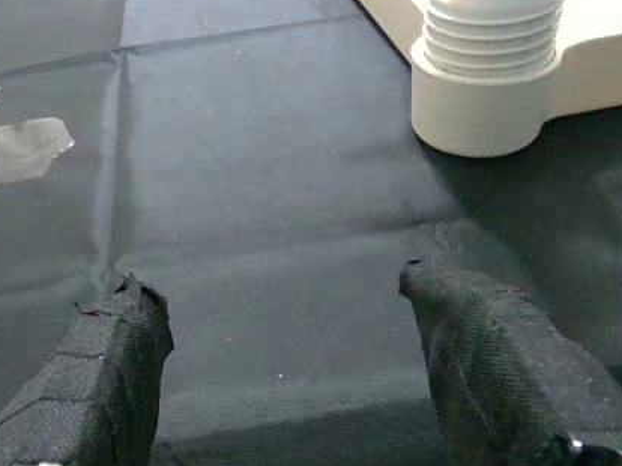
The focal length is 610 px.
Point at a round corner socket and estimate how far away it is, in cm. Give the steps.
Location: (464, 116)
Endpoints: (412, 94), (552, 109)
Apparent size = √((552 - 412)² + (109 - 94)²) = 141 px
Physical size ≈ 5.4 cm
Distance from the camera = focal length · physical size / apparent size = 610 · 5.4 / 141 = 23.4 cm
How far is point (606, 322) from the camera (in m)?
0.172
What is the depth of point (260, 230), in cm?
22.6
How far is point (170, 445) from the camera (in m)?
0.164
